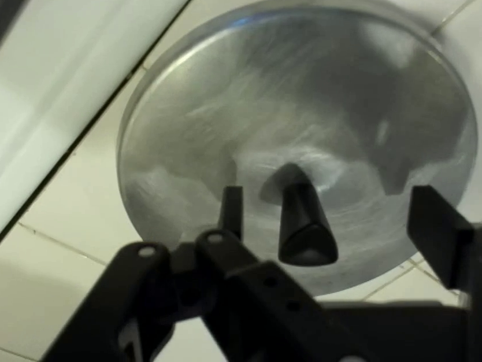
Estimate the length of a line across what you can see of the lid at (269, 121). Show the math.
Actual size ≈ 14.3 cm
Endpoints: (141, 80), (465, 185)
Size in pixels = √((465 − 141)² + (185 − 80)²) = 341 px
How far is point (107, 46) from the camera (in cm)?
17.3
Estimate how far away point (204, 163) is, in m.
0.172
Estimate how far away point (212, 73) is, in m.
0.152
